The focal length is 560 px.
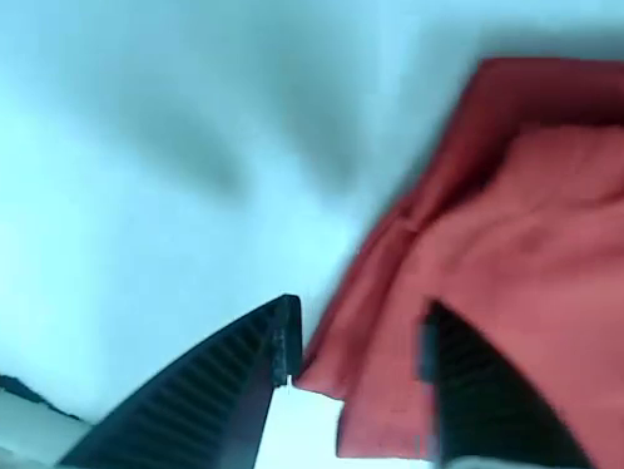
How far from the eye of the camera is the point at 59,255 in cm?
15.2

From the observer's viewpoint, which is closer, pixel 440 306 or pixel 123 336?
pixel 440 306

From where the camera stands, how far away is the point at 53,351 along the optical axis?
17.1cm

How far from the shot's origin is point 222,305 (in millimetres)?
154

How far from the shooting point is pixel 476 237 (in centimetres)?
13.2

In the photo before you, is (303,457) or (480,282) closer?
(480,282)

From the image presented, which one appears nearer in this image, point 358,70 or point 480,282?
point 358,70

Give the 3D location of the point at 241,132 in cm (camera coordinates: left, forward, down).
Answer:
(1.6, 12.7, -2.3)

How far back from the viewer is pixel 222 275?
14.9cm

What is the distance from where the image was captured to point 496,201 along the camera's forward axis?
12.3 cm

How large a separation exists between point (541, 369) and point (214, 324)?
90mm

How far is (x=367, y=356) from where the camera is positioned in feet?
0.506

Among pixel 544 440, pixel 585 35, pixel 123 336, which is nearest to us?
pixel 544 440

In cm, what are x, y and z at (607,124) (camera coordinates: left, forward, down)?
(-6.1, 11.6, -2.3)

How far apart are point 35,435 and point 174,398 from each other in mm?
106

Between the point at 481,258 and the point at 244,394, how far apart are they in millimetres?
68

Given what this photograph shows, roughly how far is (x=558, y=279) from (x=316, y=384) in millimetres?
73

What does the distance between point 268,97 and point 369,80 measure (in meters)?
0.022

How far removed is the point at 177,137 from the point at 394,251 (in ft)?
0.190

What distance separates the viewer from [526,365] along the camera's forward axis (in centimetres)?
15.1

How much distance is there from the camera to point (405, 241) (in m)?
0.136

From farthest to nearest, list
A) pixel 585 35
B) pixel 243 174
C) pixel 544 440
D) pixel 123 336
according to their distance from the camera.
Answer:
pixel 123 336 > pixel 243 174 > pixel 585 35 > pixel 544 440

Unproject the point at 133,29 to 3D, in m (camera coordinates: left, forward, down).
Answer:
(0.037, 0.118, -0.042)
